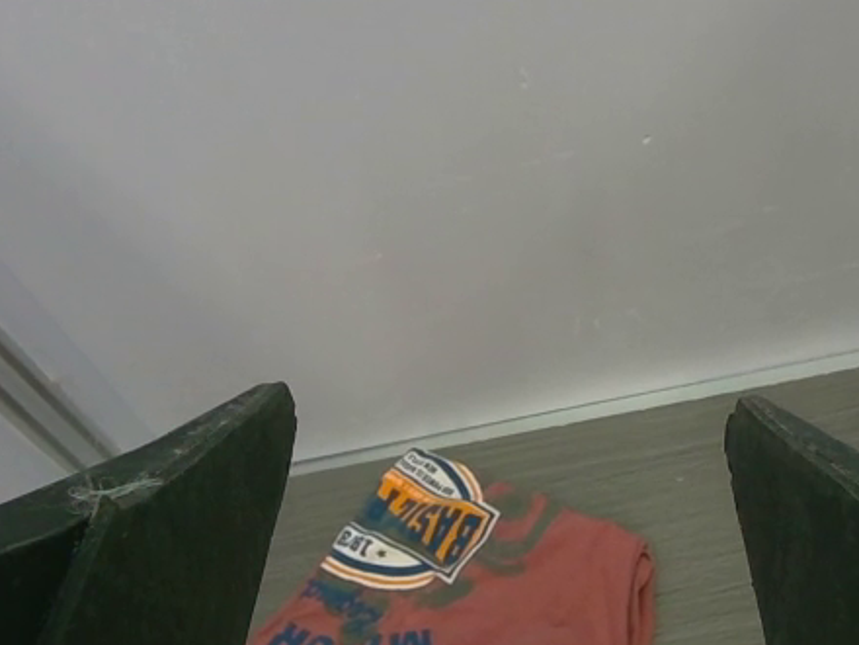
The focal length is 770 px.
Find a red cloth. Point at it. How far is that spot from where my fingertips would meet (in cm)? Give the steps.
Where the fingertips would meet: at (508, 405), depth: about 14.9 cm
Red cloth: at (469, 632), depth: about 50.5 cm
Ahead = object depth - fingertip depth = 50.5 - 14.9 = 35.6 cm
Right of the fingertips: about -3.1 cm
Down from the fingertips: about 19.1 cm
Distance = sqrt(ahead^2 + right^2 + down^2) = sqrt(35.6^2 + (-3.1)^2 + 19.1^2) = 40.5 cm
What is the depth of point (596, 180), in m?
0.51
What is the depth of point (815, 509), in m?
0.11
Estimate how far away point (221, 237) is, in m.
0.51
